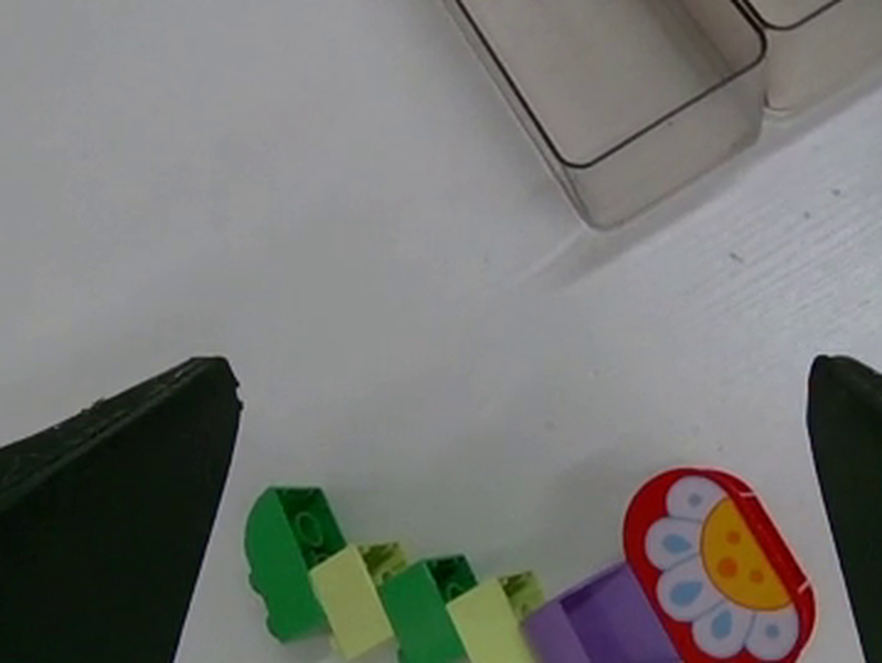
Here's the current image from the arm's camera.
Left or right of the gripper: the purple brick at (602, 646)? Answer in a sentence.
The lateral correction needed for the purple brick at (602, 646) is to the right.
